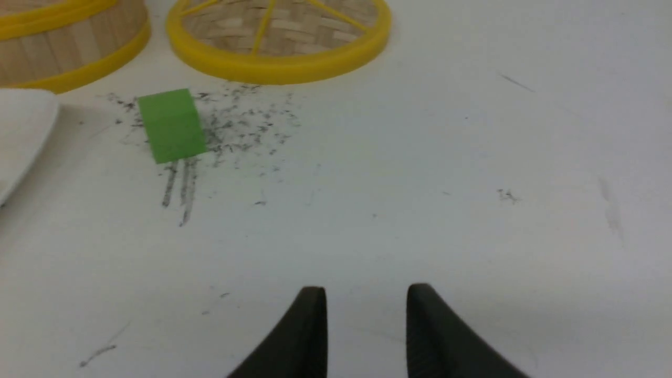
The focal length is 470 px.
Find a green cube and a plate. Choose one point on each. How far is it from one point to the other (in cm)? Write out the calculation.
Green cube: pixel (169, 112), depth ≈ 32.4 cm
Plate: pixel (29, 105), depth ≈ 34.9 cm
Offset in the image plane ≈ 11.2 cm
Depth offset = 34.9 - 32.4 = 2.5 cm
Total distance = sqrt(offset in the image plane^2 + depth offset^2) = sqrt(11.2^2 + 2.5^2) = 11.5 cm
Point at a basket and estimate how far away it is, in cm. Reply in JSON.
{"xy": [71, 40], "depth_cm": 38.8}
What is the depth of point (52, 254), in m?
0.275
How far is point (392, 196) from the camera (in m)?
0.321
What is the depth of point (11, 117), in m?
0.353
